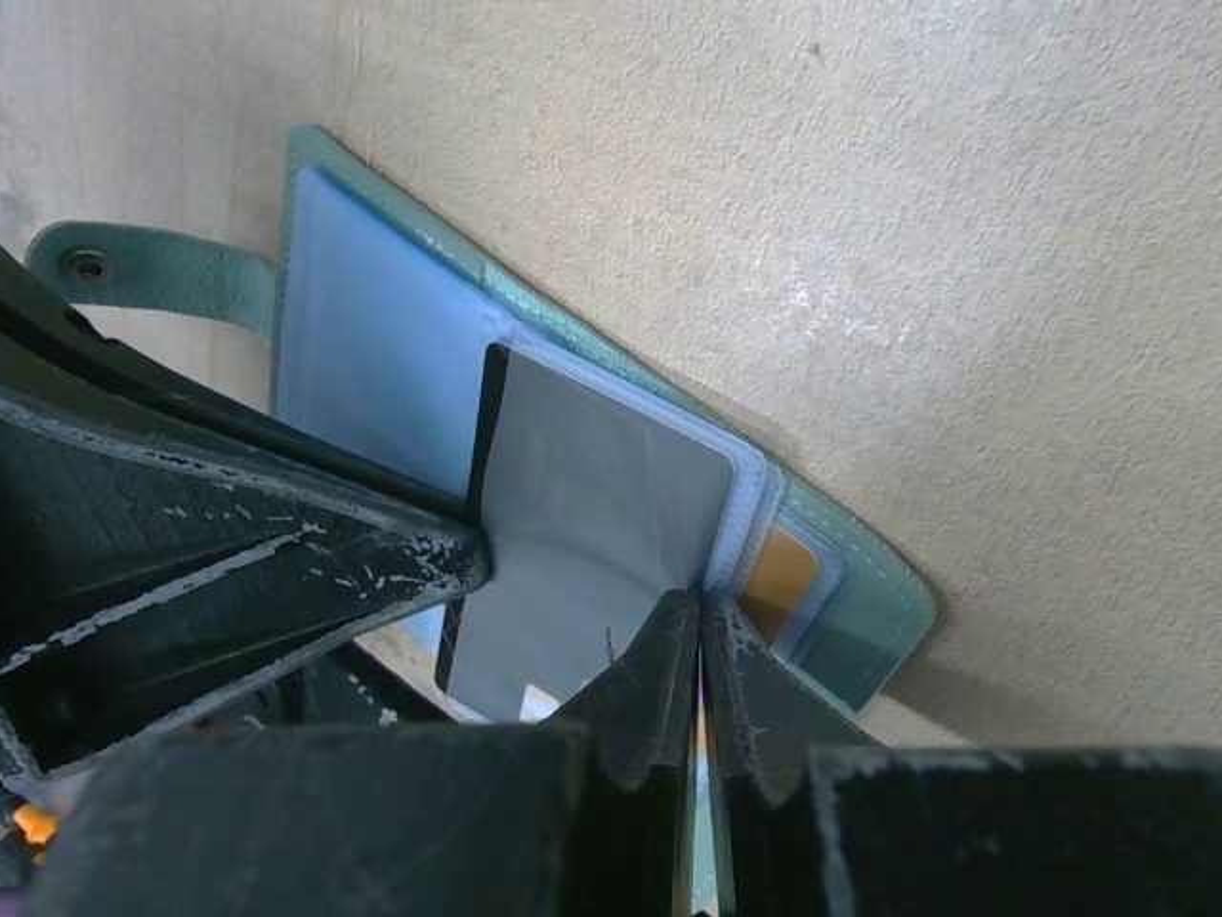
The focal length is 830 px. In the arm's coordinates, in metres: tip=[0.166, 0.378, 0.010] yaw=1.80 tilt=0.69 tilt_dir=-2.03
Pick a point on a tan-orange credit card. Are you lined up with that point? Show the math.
Tan-orange credit card: pixel (789, 568)
Where the gripper would land if lowered vertically: (732, 595)
Gap right in the image ≈ 0.014 m
Gap up in the image ≈ 0.012 m
Image right, in the arm's axes = (cos(yaw), sin(yaw)) = (cos(1.80), sin(1.80)) = (-0.227, 0.974)
Image up, in the arm's axes = (-sin(yaw), cos(yaw)) = (-0.974, -0.227)
Move = gap right × image right + gap up × image up = 0.014 × (-0.227, 0.974) + 0.012 × (-0.974, -0.227) = (-0.015, 0.011) m
New position = tip + move = (0.166, 0.378) + (-0.015, 0.011) = (0.151, 0.389) m
Length of the move = √((-0.015)² + 0.011²) = 0.019 m
Lined up (within 0.02 m)? 0.019 < 0.02, so yes
